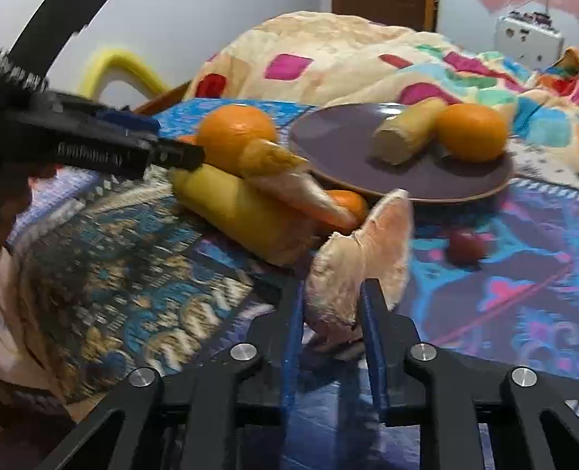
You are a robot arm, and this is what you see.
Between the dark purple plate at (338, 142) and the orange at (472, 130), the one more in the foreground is the orange.
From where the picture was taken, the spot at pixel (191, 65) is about 58.3 inches away.
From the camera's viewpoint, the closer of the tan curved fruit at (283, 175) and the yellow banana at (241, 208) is the tan curved fruit.
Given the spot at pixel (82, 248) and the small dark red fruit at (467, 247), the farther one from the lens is the spot at pixel (82, 248).
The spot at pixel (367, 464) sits 4.1 inches from the camera.
